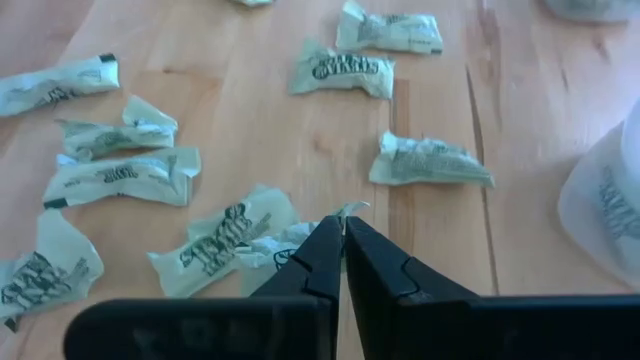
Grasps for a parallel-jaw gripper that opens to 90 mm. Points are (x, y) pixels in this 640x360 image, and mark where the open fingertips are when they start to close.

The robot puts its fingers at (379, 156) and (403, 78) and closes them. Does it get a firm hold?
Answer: No

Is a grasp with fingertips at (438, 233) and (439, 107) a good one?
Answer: Yes

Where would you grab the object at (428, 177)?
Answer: [[351, 136], [513, 200]]

